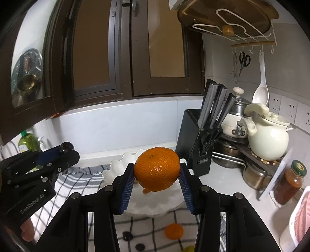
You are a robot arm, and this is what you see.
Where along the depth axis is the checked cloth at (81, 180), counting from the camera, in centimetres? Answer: 38.7 centimetres
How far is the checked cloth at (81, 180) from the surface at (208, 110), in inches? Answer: 20.1 inches
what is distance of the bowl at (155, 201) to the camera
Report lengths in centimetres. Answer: 31.3 centimetres
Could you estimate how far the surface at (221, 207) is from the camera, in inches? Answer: 2.4 inches
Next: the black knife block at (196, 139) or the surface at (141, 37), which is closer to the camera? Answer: The black knife block at (196, 139)
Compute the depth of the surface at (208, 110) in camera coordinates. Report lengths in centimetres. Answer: 27.2 centimetres
